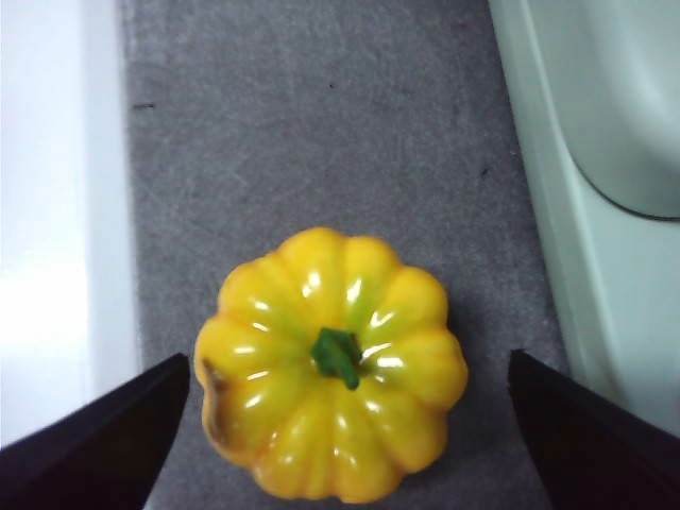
[request] For the pumpkin at pixel (332, 420) and the surface at (46, 395), whose distance to the camera is larger? Use a full sentence.
[reply] Of the pumpkin at pixel (332, 420) and the surface at (46, 395), the more distant from the viewpoint is the surface at (46, 395).
[request] Can you measure the pumpkin at pixel (332, 420) to the surface at (574, 284)? [m] Use a full sentence.
[reply] The actual distance between the pumpkin at pixel (332, 420) and the surface at (574, 284) is close to 0.081 m.
[request] Is it the case that the white strip at pixel (53, 267) lies farther from the camera than the surface at (574, 284)?
[reply] yes
[request] How far does the surface at (473, 181) lie from the point of view of this shot? [m] Use a full sentence.
[reply] In this image, the depth of the surface at (473, 181) is roughly 0.196 m.
[request] The surface at (50, 470) is how far from the camera? [m] Use a full sentence.
[reply] The surface at (50, 470) sits 0.074 m from the camera.
[request] Can you tell how far the surface at (326, 66) is from the camera? [m] Use a full sentence.
[reply] The surface at (326, 66) is at a depth of 0.206 m.
[request] is the camera less than 0.084 m away from the surface at (209, 249)
[reply] no
